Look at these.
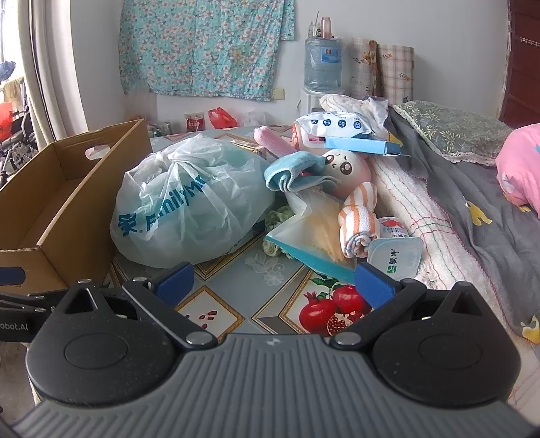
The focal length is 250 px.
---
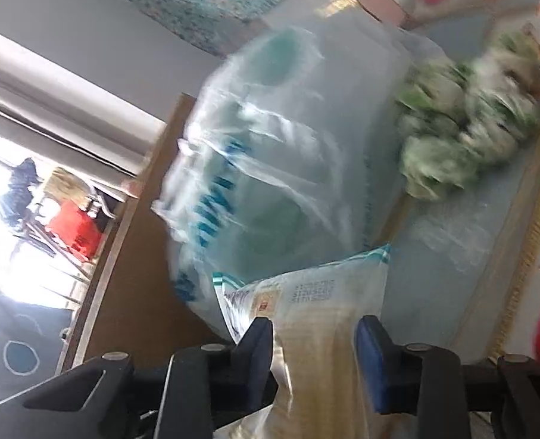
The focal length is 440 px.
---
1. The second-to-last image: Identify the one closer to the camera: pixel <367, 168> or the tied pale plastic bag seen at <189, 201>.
It looks like the tied pale plastic bag seen at <189, 201> is nearer.
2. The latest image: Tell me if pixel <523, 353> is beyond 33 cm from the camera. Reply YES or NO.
NO
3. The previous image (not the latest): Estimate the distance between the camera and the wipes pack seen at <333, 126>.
41.6 cm, roughly.
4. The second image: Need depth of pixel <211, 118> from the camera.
Roughly 29.1 cm.
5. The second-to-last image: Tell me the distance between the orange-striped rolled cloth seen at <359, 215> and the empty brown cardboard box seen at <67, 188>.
approx 62.8 cm
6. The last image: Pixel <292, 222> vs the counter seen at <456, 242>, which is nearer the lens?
The counter seen at <456, 242> is closer.
